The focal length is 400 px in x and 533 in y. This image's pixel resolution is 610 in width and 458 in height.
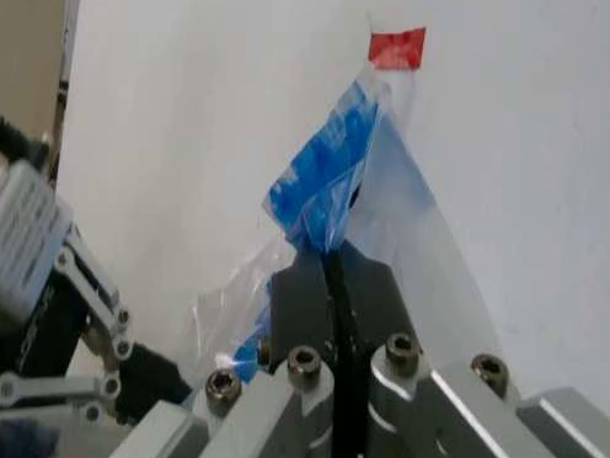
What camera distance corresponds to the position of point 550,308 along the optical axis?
253mm

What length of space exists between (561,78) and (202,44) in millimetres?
411

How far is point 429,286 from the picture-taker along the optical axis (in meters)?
0.302

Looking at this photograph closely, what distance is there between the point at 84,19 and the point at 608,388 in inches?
37.12

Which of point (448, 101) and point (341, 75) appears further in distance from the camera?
point (341, 75)

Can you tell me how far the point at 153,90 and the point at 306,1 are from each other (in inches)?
11.87

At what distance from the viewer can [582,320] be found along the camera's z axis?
24.3 centimetres

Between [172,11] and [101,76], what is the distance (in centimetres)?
24.8

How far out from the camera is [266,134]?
1.413ft

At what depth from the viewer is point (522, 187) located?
27.0 cm

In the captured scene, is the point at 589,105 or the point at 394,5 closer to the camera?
the point at 589,105

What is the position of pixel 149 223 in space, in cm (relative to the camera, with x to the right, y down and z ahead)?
(-23.1, -0.6, 57.8)

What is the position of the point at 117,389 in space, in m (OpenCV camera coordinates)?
(-0.098, 0.063, 0.200)

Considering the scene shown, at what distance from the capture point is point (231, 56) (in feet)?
1.579

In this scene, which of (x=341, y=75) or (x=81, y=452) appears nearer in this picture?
(x=81, y=452)

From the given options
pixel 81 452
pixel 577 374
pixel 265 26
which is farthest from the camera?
pixel 265 26

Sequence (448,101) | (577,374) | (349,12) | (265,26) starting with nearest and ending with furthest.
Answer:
(577,374) < (448,101) < (349,12) < (265,26)

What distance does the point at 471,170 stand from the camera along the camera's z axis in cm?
29.1

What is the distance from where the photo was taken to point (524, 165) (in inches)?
10.63

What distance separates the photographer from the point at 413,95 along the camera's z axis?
12.81 inches

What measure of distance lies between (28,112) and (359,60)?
6.440 feet

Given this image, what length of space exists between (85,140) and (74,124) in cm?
7.6

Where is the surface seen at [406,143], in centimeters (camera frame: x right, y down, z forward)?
(8.0, -5.1, 32.5)
